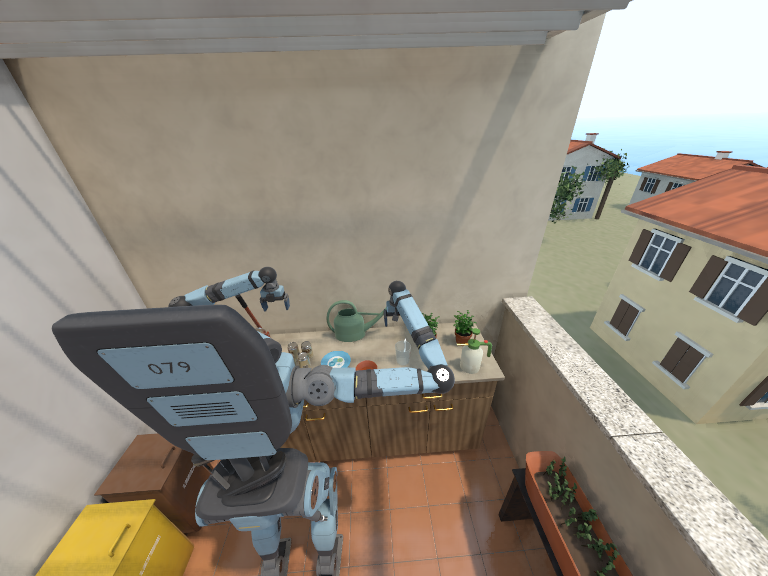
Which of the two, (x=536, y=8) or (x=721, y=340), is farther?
(x=721, y=340)

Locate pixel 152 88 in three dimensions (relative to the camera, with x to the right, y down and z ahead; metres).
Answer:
(-1.059, -0.913, 1.263)

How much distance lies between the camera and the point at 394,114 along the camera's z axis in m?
1.373

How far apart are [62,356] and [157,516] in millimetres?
926

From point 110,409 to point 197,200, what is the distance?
4.205ft

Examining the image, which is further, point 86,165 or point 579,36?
point 86,165

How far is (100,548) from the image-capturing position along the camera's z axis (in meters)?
1.228

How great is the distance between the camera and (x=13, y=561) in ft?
3.682

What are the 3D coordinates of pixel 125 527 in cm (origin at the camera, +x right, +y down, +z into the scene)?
(-118.7, 109.9, 126.7)

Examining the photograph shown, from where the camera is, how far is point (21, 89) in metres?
1.236

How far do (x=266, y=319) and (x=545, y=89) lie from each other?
2113 mm

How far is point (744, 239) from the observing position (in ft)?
22.484

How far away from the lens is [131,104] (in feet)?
4.225

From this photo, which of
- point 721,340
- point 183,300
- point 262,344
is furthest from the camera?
point 721,340

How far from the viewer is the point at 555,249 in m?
19.613

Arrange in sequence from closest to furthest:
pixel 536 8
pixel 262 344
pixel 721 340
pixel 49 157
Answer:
pixel 262 344
pixel 536 8
pixel 49 157
pixel 721 340

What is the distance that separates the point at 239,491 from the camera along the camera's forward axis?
38.07 inches

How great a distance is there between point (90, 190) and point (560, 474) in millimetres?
2801

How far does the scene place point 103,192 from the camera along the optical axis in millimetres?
1472

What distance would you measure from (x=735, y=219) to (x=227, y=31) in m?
12.045

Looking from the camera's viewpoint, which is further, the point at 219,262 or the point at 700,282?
the point at 700,282

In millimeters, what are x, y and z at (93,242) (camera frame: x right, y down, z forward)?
(-1602, -251, 1522)

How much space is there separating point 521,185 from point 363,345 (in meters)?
1.391
